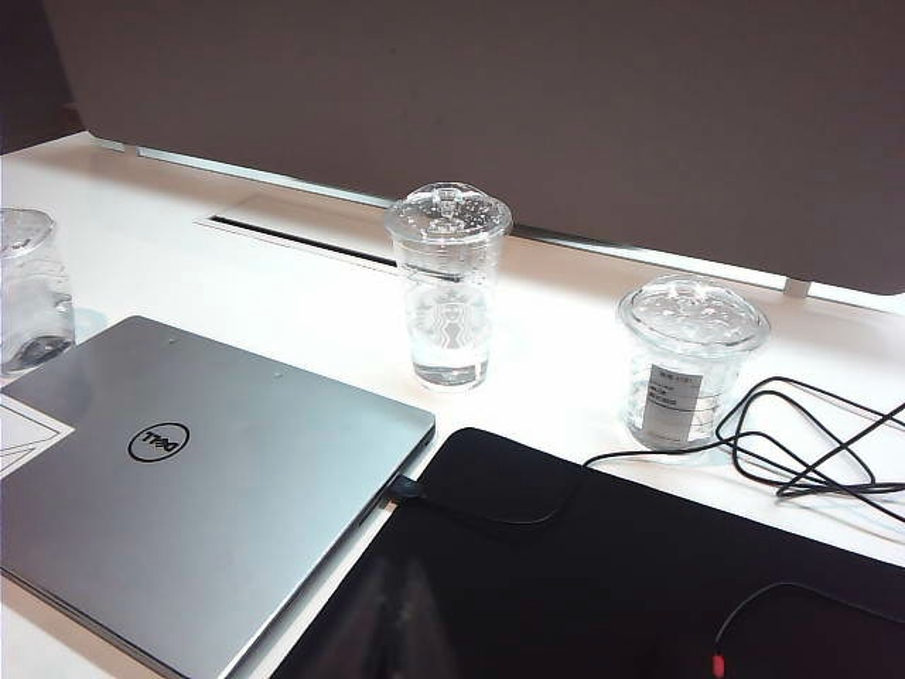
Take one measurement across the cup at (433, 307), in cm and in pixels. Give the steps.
Actual size ≈ 16.3 cm
Endpoints: (421, 380), (454, 183)
Apparent size = √((454 − 421)² + (380 − 183)²) = 200 px
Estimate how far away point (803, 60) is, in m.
0.56
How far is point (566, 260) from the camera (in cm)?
74.1
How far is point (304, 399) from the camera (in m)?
0.50
